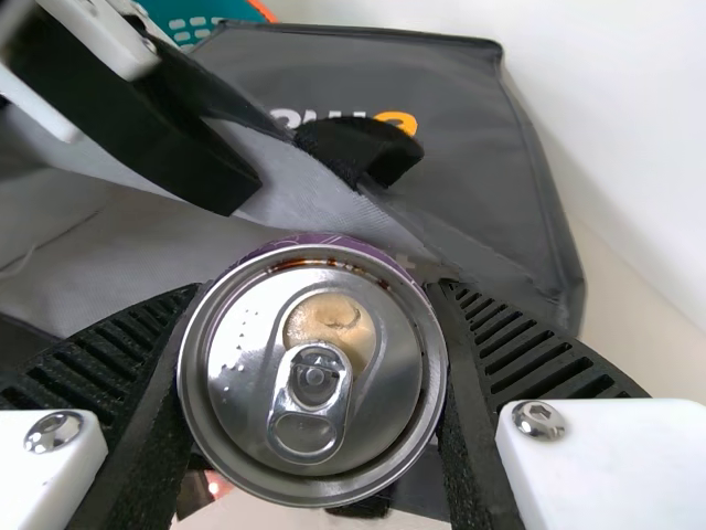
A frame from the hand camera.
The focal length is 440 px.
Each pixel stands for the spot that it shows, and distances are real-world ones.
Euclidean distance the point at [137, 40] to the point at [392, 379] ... 14.2 cm
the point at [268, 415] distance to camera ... 8.5 cm
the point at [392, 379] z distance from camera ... 8.9 cm
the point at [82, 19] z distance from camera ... 12.9 cm
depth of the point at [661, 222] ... 35.1 cm
